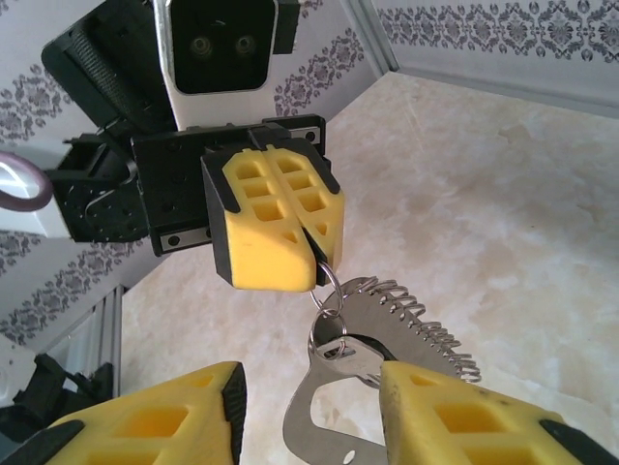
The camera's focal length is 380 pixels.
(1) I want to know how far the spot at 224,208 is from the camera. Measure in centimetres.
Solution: ~14.0 centimetres
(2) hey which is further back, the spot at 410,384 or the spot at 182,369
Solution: The spot at 182,369
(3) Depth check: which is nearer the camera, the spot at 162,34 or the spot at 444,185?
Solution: The spot at 162,34
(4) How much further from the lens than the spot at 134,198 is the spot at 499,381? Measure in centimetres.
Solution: ~4.9 centimetres
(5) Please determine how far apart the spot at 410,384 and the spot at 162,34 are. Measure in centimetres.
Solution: ~14.7 centimetres
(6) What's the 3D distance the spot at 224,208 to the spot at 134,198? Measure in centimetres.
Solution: ~14.7 centimetres
